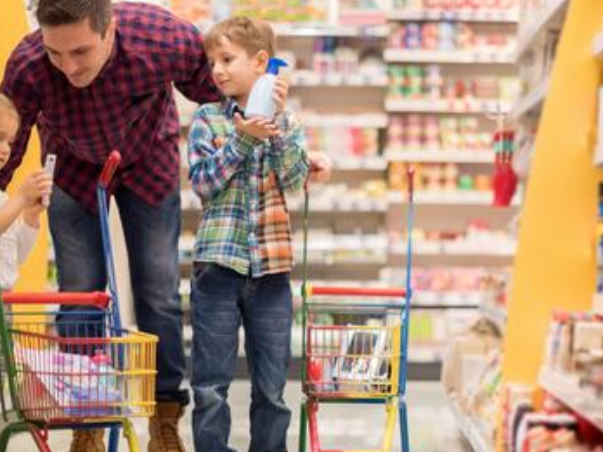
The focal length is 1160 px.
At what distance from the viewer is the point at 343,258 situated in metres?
7.77

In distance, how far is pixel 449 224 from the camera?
27.2 ft

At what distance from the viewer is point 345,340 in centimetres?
359

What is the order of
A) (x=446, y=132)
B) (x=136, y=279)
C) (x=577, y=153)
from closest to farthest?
1. (x=577, y=153)
2. (x=136, y=279)
3. (x=446, y=132)

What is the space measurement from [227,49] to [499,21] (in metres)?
5.01

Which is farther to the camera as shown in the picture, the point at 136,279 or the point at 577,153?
the point at 136,279

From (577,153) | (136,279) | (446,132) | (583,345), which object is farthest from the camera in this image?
(446,132)

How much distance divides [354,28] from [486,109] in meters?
1.07

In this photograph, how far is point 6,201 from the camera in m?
3.25

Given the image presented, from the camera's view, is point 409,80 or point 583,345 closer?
point 583,345

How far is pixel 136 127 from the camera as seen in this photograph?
12.2ft

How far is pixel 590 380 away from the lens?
2448mm

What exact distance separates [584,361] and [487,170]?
590cm

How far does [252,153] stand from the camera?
3.46 m

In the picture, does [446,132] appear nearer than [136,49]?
No

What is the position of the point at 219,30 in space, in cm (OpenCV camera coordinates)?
(-24, -58, 343)

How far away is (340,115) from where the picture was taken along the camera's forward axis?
808 centimetres

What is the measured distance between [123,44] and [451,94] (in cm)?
467

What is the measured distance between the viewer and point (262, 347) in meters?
3.55

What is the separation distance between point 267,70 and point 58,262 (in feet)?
3.38

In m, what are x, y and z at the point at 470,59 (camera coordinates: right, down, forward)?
(1.17, -1.15, 7.92)

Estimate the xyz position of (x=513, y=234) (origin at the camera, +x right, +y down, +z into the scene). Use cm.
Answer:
(92, 4, 496)

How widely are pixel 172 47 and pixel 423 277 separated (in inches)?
176
